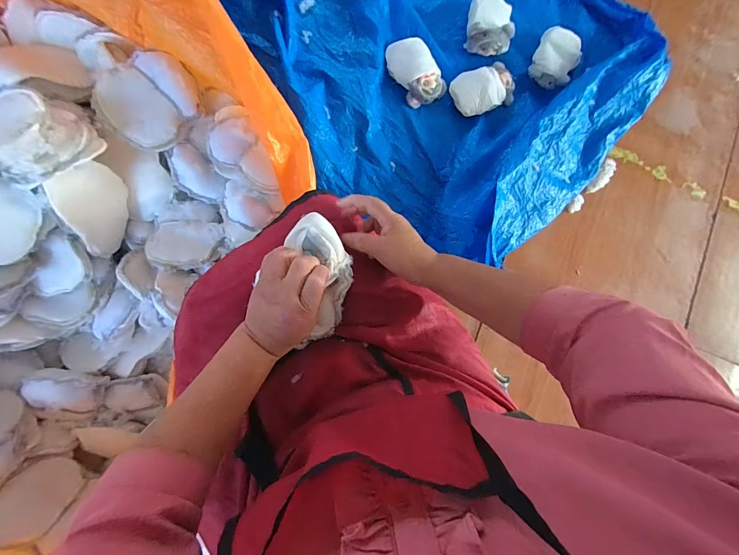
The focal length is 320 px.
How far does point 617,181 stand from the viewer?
3.067ft

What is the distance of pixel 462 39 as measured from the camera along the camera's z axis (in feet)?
2.996

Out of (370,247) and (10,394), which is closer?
(370,247)

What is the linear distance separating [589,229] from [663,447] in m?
0.893

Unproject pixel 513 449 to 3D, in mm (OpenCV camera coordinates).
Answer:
(104, 123, 233)

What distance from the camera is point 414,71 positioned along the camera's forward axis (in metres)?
0.841

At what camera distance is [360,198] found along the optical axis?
41.0 centimetres

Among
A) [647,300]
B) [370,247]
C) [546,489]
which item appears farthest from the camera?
[647,300]

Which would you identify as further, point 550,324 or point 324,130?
point 324,130

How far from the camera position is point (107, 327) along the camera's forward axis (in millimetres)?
638

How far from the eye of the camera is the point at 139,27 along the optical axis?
58.5cm

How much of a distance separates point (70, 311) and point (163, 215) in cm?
24.7

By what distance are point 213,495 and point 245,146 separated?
56.9 centimetres

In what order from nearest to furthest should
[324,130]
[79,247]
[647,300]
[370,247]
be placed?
[370,247] < [79,247] < [324,130] < [647,300]

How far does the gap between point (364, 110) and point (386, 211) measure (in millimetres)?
565

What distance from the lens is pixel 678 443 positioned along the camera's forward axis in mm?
196

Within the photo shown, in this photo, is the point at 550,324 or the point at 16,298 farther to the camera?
the point at 16,298

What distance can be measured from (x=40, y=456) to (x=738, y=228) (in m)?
1.803

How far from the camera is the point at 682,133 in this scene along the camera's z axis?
96.9 cm

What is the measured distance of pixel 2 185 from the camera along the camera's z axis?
0.511 m

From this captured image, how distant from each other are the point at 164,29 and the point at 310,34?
421 mm

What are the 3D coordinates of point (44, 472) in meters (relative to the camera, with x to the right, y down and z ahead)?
(-0.610, 0.365, 0.608)

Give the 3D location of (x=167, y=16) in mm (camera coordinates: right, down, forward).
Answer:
(-338, -436, 542)
